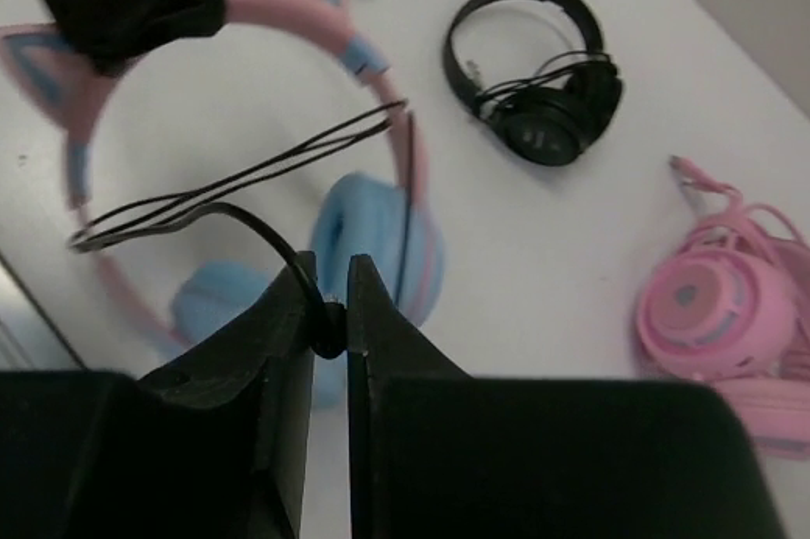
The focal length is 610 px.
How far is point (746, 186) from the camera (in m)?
0.588
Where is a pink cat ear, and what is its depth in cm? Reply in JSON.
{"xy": [42, 64], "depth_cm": 26.5}
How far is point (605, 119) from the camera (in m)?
0.491
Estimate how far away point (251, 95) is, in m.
0.473
